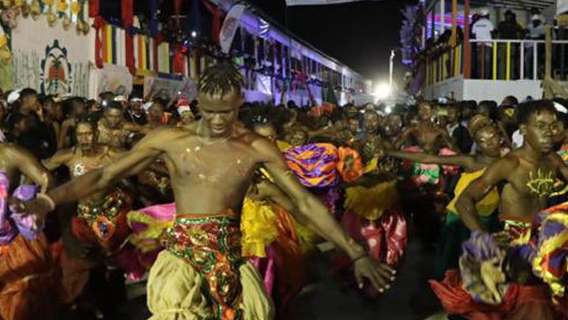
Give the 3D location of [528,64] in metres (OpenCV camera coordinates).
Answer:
(6.03, -2.35, 22.14)

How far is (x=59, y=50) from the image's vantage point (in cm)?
1754

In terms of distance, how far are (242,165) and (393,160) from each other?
5566 millimetres

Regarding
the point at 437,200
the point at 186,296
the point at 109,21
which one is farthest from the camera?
the point at 109,21

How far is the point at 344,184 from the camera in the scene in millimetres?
8627

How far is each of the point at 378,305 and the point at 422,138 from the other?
256 centimetres

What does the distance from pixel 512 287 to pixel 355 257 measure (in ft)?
6.92

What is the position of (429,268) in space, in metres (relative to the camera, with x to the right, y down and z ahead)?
(1.63, 1.22, 10.00)

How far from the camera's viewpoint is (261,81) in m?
43.6

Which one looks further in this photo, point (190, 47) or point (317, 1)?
point (317, 1)

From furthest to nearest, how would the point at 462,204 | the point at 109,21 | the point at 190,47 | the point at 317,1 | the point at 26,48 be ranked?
the point at 317,1, the point at 190,47, the point at 109,21, the point at 26,48, the point at 462,204

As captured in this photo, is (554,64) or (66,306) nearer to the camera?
(66,306)

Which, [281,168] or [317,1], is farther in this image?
[317,1]

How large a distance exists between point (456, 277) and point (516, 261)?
1.62 m

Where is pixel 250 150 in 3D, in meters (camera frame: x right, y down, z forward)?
(-0.16, -0.05, 4.19)

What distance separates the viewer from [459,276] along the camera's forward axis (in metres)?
5.81

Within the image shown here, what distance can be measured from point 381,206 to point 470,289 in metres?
4.84

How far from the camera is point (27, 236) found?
4.10 metres

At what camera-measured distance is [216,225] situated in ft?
13.3

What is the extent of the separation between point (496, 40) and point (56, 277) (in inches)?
676

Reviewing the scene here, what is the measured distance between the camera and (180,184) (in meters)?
4.15

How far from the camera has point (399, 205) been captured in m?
9.05

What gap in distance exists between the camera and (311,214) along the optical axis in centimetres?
408
